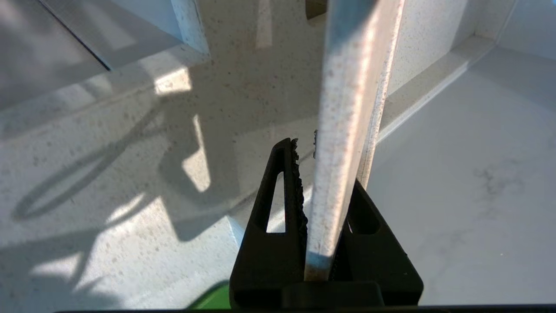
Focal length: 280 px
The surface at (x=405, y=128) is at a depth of 0.43 m.
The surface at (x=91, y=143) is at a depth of 0.18 m.
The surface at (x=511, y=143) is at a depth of 0.38 m.
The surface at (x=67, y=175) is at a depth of 0.18 m.
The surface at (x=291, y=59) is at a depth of 0.25 m.
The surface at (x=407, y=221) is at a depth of 0.33 m.
